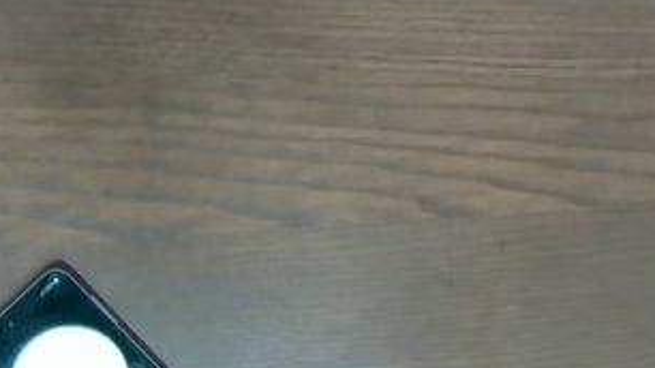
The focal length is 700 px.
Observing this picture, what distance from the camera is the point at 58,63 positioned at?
34.5cm

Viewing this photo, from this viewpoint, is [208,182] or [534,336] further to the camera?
[534,336]

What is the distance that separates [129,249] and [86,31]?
4.58 inches

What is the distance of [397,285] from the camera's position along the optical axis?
15.16 inches

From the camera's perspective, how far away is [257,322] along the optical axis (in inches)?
14.16

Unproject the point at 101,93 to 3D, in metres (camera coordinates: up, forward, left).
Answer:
(0.047, 0.350, 0.118)

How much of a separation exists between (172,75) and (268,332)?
0.14 metres

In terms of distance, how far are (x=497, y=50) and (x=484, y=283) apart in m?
0.14

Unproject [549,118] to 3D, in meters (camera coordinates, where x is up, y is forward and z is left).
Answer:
(0.038, 0.427, -0.128)

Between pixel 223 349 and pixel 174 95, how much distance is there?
13.5 cm

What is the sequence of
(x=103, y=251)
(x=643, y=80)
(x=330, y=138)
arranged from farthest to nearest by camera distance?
(x=643, y=80) → (x=330, y=138) → (x=103, y=251)

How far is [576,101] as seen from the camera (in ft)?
1.43

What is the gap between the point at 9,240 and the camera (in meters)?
0.33

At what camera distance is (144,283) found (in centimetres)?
34.5

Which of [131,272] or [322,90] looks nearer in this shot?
[131,272]

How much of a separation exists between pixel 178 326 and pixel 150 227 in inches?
2.05

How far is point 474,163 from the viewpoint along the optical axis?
1.340 feet

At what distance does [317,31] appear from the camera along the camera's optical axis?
391mm

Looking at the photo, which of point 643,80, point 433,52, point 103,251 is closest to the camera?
point 103,251

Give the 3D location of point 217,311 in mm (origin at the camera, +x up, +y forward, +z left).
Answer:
(-66, 354, 57)

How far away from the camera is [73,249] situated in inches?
13.23

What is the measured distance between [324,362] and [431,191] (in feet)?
0.37
